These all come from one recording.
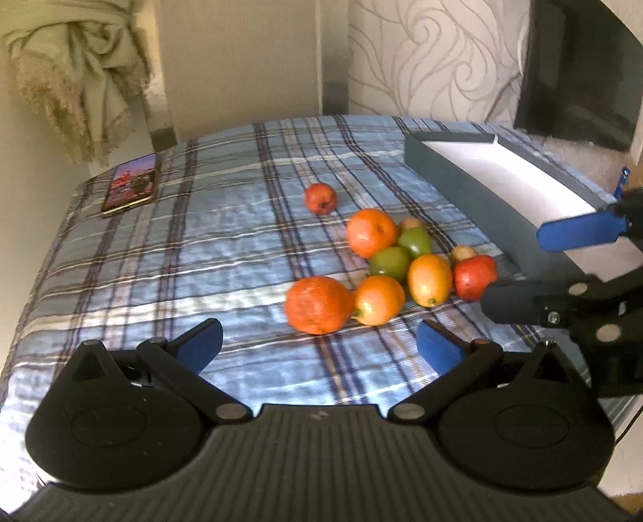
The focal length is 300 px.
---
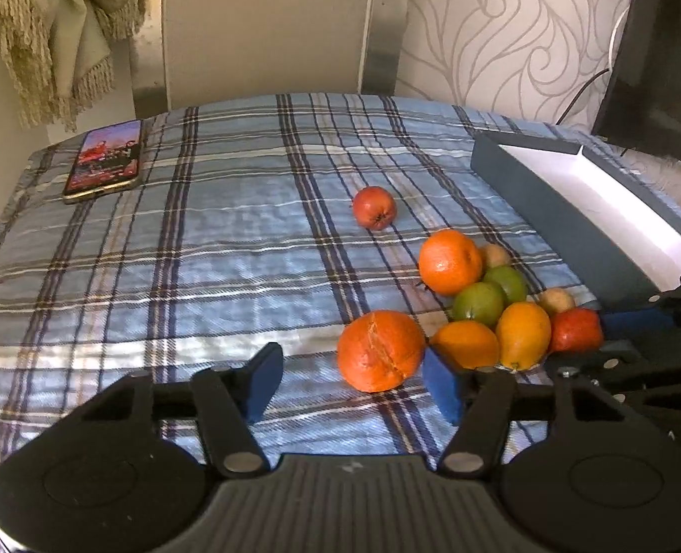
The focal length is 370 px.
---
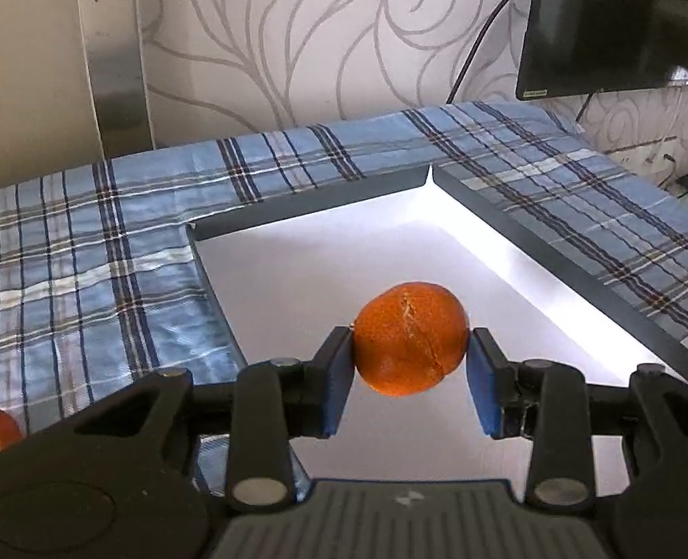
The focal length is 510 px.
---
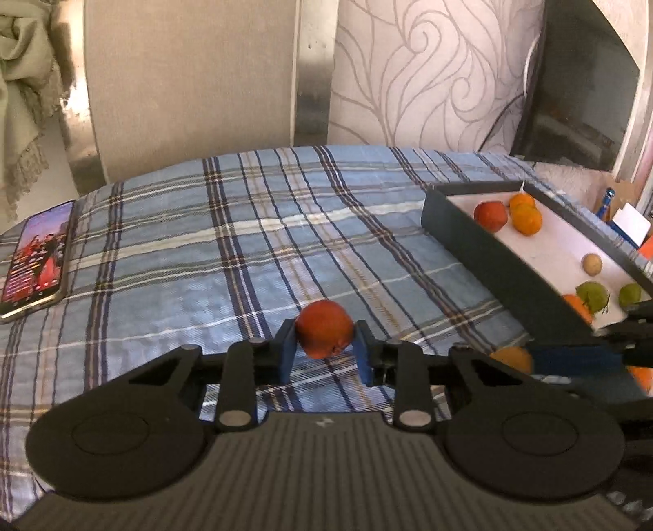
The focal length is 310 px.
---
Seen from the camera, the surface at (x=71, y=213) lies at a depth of 242 mm.
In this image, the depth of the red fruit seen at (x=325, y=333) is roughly 141 mm.
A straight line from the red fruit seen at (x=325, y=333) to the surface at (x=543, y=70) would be 707 mm long.
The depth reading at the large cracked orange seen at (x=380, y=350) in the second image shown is 149 mm.
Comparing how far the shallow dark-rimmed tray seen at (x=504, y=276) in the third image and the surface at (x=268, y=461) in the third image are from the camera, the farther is the shallow dark-rimmed tray seen at (x=504, y=276) in the third image.
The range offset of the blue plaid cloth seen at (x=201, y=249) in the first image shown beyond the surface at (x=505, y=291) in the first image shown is 120 mm.
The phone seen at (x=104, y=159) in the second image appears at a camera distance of 304 mm.
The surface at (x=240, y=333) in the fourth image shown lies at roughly 172 mm from the camera.
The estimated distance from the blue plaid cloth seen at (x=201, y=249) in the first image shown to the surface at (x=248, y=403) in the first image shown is 150 mm.
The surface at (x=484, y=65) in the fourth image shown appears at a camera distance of 496 mm.
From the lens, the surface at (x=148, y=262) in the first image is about 235 mm away.
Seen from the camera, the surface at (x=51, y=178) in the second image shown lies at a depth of 291 mm.
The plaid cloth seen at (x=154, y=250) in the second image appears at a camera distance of 227 mm.
